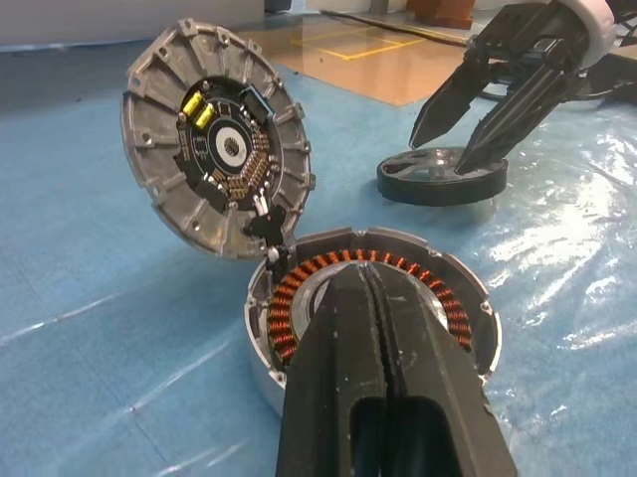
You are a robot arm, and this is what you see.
### Farther one, pixel (195, 79) or pixel (608, 393)?
Of the pair pixel (195, 79) and pixel (608, 393), the one farther out is pixel (608, 393).

### Nearer to camera: pixel (60, 444), or pixel (336, 63)?
Of pixel (60, 444) and pixel (336, 63), the shallower in depth is pixel (60, 444).

### how far away is pixel (516, 374) from the camera in this shot
The distance from the camera to pixel (516, 374) is 16.5 cm.

### Can you tell how far pixel (10, 351) is from the camera?
The depth at pixel (10, 351) is 15.9 cm.

### What's the 3D distance pixel (10, 351) to pixel (516, 374)?
A straight line from pixel (10, 351) to pixel (516, 374) would be 21.3 cm long.

### Checking: how far is pixel (390, 217) from my camera right now?
From where the picture was taken, pixel (390, 217) is about 25.2 cm away.

